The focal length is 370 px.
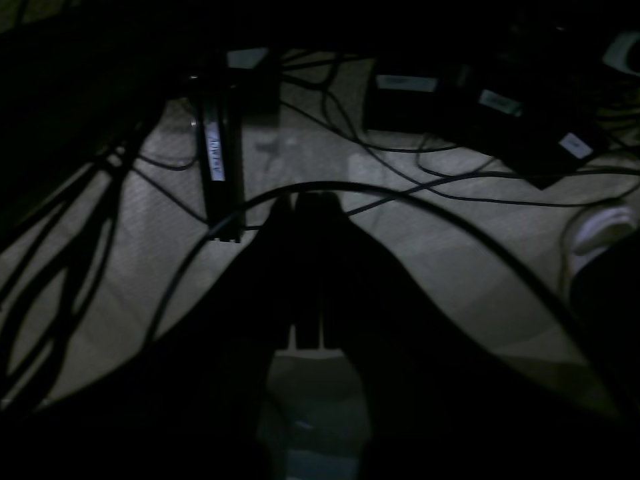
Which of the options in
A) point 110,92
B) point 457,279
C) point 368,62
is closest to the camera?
point 110,92

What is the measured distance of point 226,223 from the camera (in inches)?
26.64

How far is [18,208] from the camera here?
18.5 cm

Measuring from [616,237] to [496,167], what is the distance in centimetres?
30.1

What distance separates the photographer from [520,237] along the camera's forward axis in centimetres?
72.3

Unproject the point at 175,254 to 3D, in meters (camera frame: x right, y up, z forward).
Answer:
(-0.309, -0.030, 0.799)

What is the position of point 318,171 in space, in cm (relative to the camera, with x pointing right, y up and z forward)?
(-0.2, 12.2, 65.2)

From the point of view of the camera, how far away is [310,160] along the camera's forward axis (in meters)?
0.639

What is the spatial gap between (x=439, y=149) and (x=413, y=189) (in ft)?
0.288

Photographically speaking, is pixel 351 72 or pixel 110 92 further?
pixel 351 72

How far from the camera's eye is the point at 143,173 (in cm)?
67.2

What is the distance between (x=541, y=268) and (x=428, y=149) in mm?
405

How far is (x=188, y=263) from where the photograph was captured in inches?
32.09

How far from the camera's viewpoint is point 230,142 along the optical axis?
58.9cm

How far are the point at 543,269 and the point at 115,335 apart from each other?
106.8cm

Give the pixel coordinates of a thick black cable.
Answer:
(459, 220)

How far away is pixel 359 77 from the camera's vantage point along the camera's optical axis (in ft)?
1.778

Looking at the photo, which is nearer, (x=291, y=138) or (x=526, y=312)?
(x=291, y=138)
